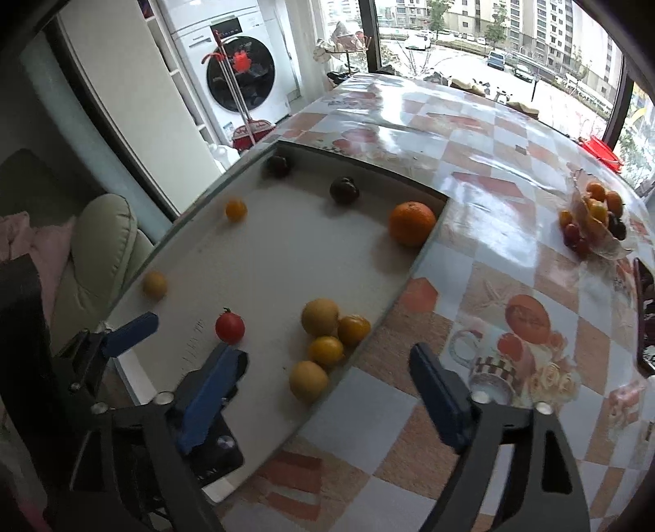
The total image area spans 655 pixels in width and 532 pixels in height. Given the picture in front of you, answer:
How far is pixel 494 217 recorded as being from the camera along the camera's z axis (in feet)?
0.680

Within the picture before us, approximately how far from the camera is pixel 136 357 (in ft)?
0.629

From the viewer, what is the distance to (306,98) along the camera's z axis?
153.2 centimetres

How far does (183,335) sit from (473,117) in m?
0.513

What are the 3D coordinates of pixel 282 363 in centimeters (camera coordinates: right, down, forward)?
(-2.8, 6.1, 17.5)

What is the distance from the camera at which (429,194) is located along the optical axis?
0.194m

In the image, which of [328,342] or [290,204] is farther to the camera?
[290,204]

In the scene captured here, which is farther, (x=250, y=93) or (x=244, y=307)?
(x=250, y=93)

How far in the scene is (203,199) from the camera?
23.5 centimetres

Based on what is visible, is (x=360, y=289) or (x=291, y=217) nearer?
(x=360, y=289)

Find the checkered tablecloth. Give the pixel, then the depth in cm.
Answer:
[511, 286], 17.2 cm

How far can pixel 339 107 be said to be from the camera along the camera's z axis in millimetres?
362

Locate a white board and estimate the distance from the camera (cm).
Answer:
(262, 262), 22.1 cm

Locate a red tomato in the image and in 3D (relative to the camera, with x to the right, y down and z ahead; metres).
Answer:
(230, 325), at (-0.066, 0.034, 0.175)

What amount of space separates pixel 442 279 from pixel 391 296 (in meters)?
0.048

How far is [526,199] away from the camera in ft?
0.694

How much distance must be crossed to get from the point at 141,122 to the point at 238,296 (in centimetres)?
81.3

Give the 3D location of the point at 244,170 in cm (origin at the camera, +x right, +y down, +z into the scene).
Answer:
(-8.5, -12.2, 25.4)

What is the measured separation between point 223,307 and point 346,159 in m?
0.181

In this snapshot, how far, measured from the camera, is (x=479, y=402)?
6.3 cm
